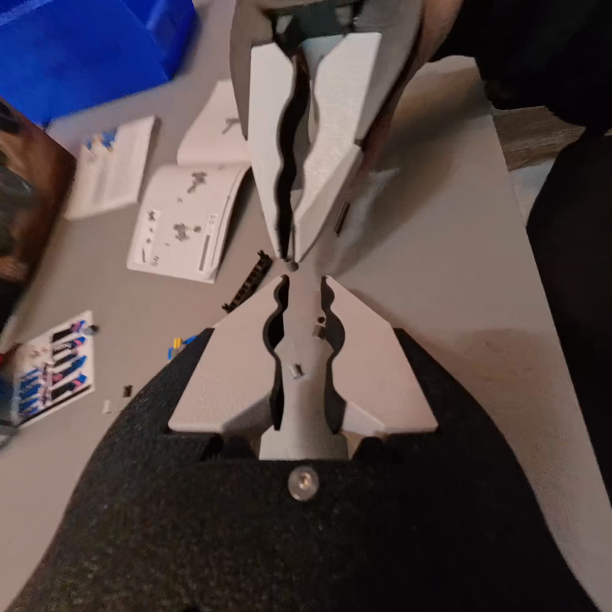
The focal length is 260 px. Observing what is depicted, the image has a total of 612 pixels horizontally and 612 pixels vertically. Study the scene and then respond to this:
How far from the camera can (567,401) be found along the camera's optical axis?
0.130 metres

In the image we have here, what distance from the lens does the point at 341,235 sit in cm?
20.0

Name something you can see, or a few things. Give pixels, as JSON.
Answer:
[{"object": "grey connector", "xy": [319, 328]}]

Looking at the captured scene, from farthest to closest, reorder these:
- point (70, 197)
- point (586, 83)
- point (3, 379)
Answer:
point (70, 197)
point (3, 379)
point (586, 83)

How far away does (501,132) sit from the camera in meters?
1.048

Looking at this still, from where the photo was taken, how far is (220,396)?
71 mm

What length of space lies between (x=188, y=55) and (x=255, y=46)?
36.5 cm

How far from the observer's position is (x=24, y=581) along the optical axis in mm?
170

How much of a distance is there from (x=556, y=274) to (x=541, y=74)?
0.137 m

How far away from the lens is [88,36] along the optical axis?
305 mm

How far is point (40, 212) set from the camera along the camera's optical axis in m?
0.294

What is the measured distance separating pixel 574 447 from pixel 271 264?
0.673ft

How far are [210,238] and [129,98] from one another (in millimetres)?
332

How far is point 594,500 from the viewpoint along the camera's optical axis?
115mm

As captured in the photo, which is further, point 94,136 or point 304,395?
point 94,136

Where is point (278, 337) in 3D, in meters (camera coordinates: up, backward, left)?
(-0.013, -0.109, 0.012)

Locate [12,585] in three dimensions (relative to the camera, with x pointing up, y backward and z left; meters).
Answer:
(-0.186, -0.171, 0.195)

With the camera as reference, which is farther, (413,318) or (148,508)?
(413,318)
